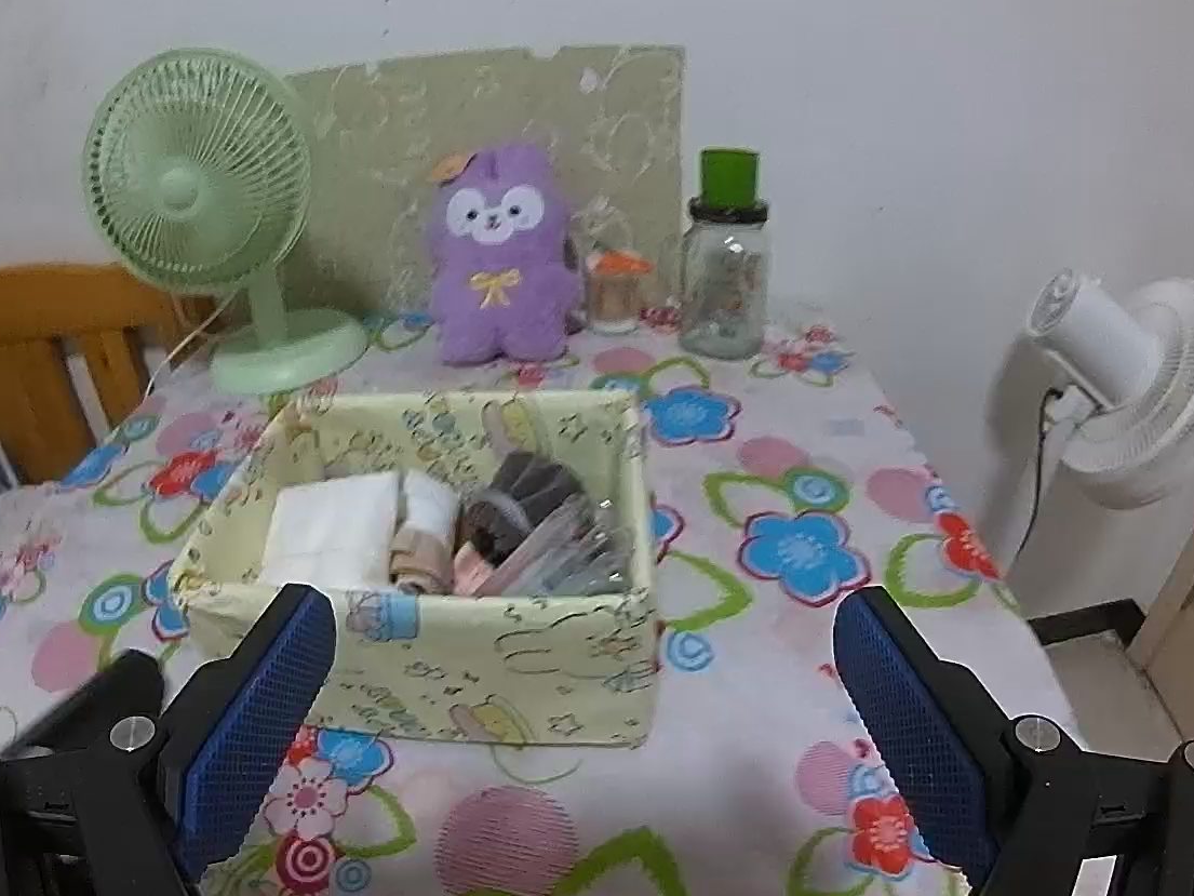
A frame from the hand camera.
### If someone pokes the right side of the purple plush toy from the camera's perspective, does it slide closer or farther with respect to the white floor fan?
farther

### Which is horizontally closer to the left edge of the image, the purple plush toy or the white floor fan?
the purple plush toy

